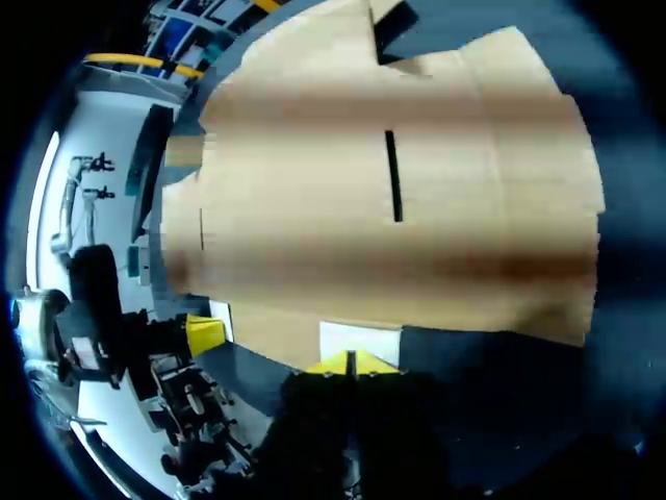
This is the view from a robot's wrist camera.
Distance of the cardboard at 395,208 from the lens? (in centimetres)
9.5 centimetres

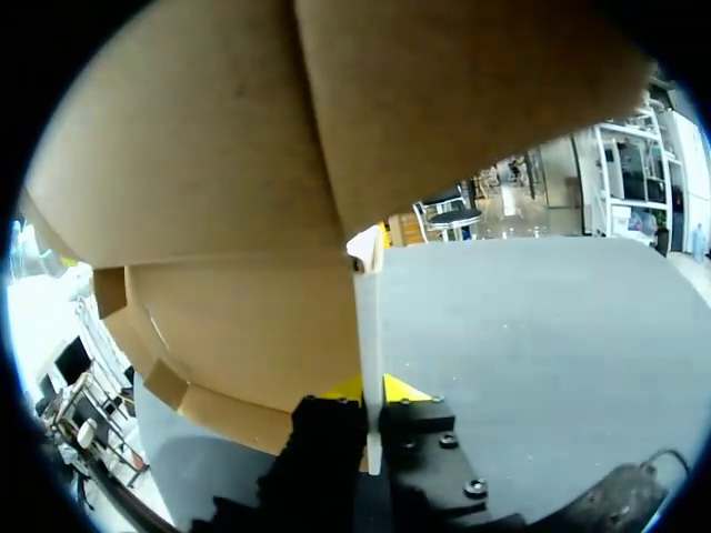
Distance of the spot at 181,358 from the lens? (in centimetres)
14.3 centimetres

